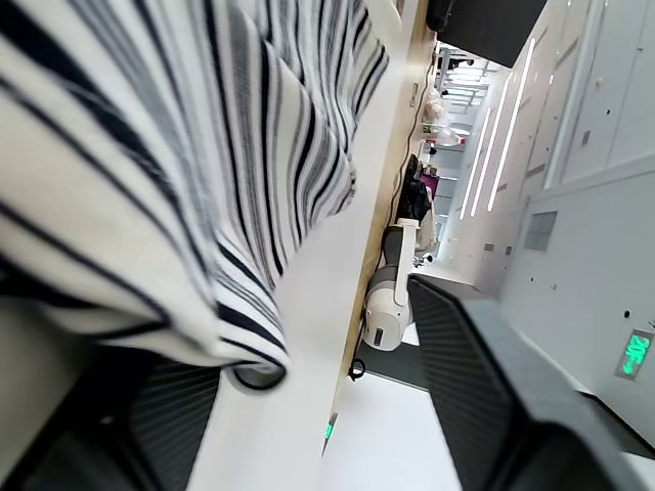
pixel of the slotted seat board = Slotted seat board not found.
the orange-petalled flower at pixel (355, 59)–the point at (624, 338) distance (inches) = Not in view.
